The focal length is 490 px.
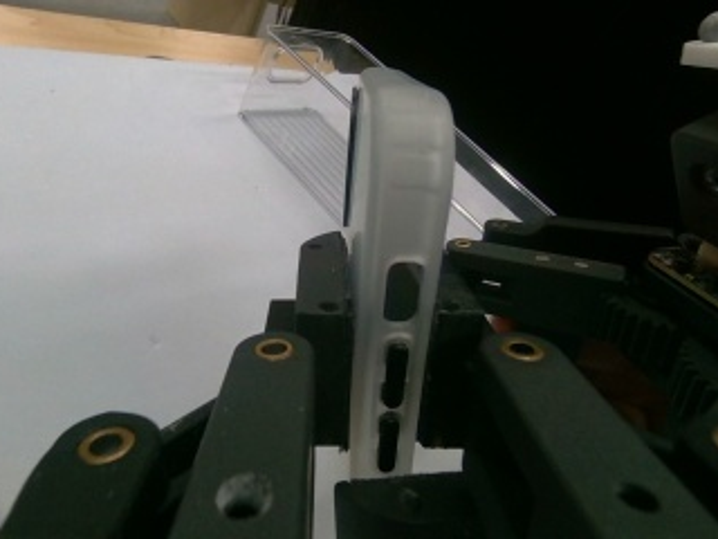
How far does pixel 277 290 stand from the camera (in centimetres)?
27.8

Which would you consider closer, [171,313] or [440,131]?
[440,131]

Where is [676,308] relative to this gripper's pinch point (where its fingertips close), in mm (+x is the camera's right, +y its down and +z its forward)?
(77, 8, 14)

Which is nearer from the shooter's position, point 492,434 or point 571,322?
point 492,434

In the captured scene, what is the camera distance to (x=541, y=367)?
72 millimetres

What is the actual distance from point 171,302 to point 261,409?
19.5cm

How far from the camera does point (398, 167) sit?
0.07 metres

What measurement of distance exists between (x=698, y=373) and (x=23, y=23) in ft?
1.60

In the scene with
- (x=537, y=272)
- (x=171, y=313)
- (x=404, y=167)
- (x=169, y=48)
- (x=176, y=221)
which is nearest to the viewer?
(x=404, y=167)

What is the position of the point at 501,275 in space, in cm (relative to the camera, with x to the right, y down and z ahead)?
(3.9, 0.2, 13.8)

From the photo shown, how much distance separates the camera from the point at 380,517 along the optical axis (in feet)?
0.20

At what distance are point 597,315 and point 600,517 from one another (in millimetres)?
98

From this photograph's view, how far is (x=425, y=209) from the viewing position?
2.94 inches

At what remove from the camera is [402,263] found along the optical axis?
0.253 ft

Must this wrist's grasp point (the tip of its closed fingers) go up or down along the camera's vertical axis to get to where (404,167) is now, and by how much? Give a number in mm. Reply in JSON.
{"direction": "up", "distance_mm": 17}

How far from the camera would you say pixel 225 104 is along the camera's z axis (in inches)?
15.48

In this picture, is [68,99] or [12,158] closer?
[12,158]

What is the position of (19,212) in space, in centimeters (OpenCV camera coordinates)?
(-17.0, -2.9, 22.8)

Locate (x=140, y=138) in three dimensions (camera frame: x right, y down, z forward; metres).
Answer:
(-0.146, -0.088, 0.312)

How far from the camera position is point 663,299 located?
0.426ft

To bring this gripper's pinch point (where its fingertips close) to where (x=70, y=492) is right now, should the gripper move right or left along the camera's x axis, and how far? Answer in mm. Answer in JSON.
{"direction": "left", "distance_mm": 30}

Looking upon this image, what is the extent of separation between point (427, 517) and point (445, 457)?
20.8 cm

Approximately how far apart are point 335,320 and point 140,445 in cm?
3.7

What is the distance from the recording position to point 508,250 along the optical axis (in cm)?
14.0

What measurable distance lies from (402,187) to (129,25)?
0.49 metres

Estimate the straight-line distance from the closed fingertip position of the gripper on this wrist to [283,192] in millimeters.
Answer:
249

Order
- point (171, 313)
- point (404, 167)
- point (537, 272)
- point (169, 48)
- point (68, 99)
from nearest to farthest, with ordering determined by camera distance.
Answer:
point (404, 167)
point (537, 272)
point (171, 313)
point (68, 99)
point (169, 48)
